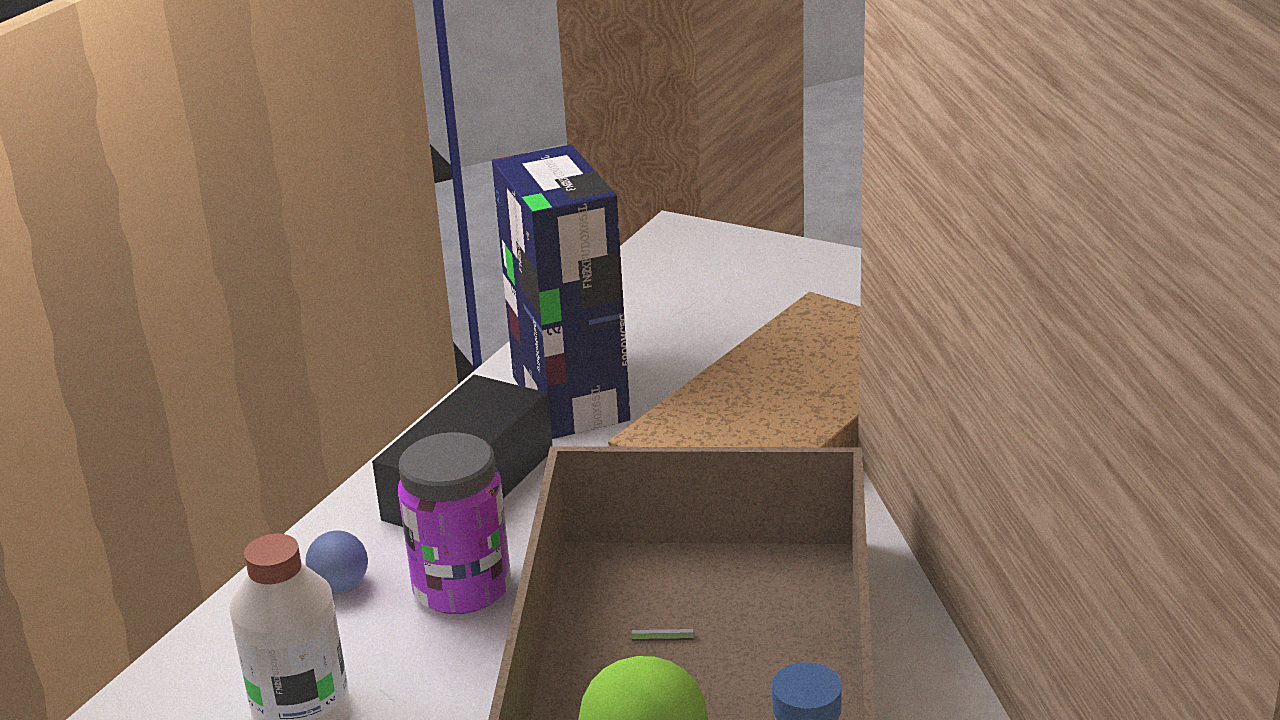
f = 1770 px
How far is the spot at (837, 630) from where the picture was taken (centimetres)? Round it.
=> 108 centimetres
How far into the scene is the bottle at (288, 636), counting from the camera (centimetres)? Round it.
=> 99 centimetres
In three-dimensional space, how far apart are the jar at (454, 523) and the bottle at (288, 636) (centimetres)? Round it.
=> 14 centimetres
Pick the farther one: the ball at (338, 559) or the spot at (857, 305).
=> The spot at (857, 305)
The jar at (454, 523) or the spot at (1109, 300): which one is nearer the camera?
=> The spot at (1109, 300)
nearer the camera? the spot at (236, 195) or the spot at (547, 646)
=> The spot at (547, 646)
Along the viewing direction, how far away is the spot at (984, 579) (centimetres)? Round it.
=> 102 centimetres
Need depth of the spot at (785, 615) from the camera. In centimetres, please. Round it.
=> 110 centimetres
